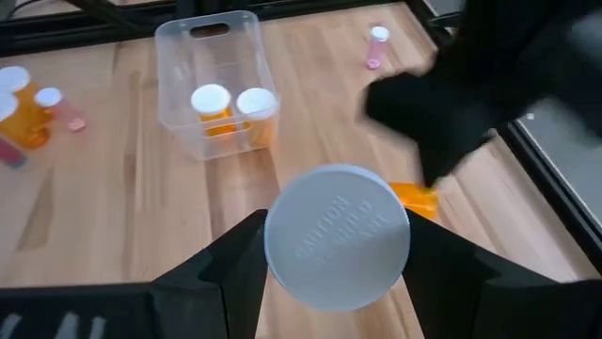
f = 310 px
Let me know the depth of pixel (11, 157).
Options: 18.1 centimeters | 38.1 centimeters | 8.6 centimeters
38.1 centimeters
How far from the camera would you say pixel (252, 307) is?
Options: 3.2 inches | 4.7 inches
3.2 inches
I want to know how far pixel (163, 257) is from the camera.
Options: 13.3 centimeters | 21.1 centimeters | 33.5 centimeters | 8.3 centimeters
33.5 centimeters
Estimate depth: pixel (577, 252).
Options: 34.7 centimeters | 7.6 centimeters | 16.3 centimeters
34.7 centimeters
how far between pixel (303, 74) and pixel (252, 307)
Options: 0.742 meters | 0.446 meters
0.446 meters
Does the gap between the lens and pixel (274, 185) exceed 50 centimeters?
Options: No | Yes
No
